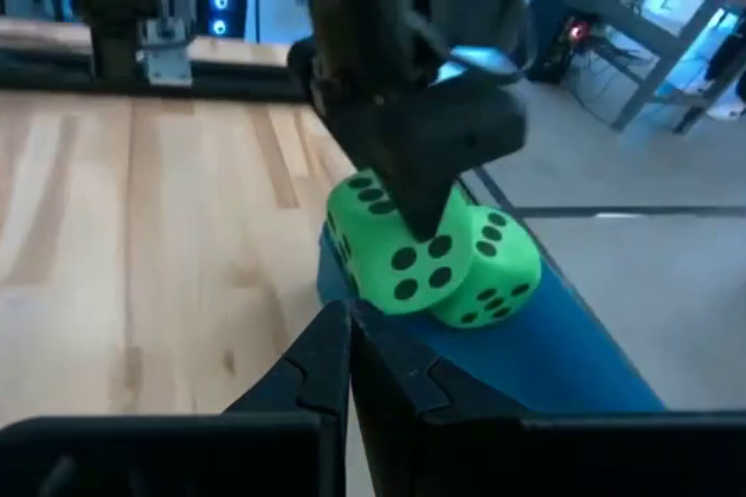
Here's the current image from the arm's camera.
Compared with the jaws, is the teal dice located at 457,265 on the left or the right?
right
how far till the fingertips are even with the teal dice located at 457,265
(Unit: millimeters)
around 183 millimeters
